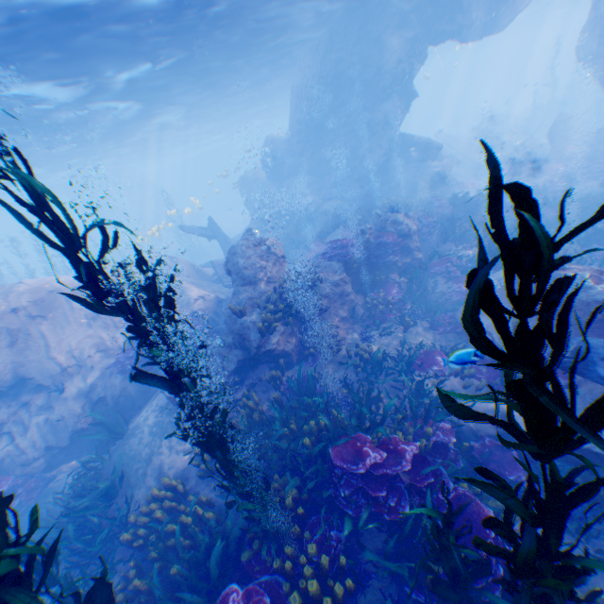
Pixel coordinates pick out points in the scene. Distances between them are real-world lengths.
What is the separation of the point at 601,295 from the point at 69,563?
1398cm

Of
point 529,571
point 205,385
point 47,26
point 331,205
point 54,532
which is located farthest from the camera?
point 331,205

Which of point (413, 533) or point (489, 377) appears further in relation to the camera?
point (489, 377)

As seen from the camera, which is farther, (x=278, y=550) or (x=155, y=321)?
(x=278, y=550)

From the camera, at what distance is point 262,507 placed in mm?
4715

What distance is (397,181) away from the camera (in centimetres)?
2278

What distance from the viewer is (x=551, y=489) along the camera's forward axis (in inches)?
77.0

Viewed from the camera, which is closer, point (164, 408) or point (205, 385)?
point (205, 385)

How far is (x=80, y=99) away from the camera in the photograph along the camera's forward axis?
17000 millimetres

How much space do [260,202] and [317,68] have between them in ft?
31.7

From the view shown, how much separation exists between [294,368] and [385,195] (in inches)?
709

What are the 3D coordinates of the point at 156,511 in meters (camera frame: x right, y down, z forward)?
(-3.27, 4.69, 6.78)

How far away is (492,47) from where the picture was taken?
5728 centimetres

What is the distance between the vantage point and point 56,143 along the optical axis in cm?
2362

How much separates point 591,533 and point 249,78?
30.2 metres

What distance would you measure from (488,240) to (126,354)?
1528 centimetres

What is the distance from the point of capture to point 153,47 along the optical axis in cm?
1405

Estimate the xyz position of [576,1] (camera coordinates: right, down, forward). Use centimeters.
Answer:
(3575, -3919, 3938)

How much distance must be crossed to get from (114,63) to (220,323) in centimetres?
1327

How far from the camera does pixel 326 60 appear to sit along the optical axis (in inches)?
796

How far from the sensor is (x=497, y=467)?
243 inches

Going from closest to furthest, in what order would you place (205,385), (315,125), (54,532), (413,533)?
(205,385) → (413,533) → (54,532) → (315,125)

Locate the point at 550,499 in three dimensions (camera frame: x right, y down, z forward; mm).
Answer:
(1663, 1322, 2020)
